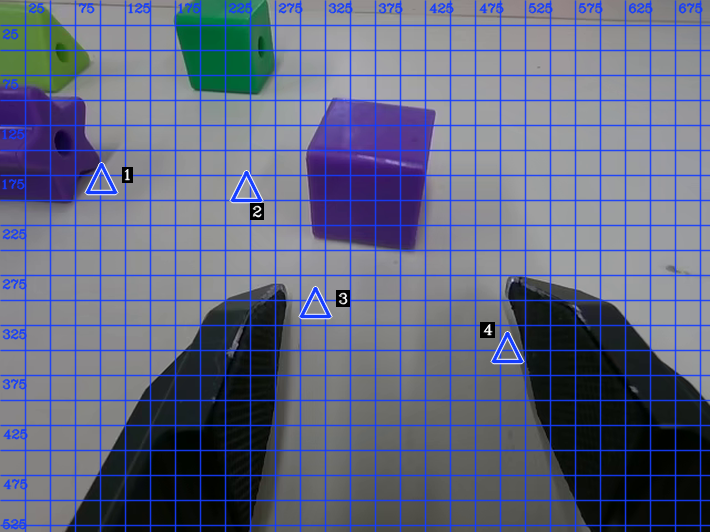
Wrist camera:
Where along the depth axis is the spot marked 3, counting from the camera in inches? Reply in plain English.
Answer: 4.2 in or so.
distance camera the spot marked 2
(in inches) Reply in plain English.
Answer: Somewhere near 5.4 in.
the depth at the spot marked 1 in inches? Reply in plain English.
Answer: It's about 5.5 in away.
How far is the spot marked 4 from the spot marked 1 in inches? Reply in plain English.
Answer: They're about 5.2 in apart.
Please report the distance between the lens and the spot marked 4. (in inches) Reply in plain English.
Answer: About 3.8 in from the camera.
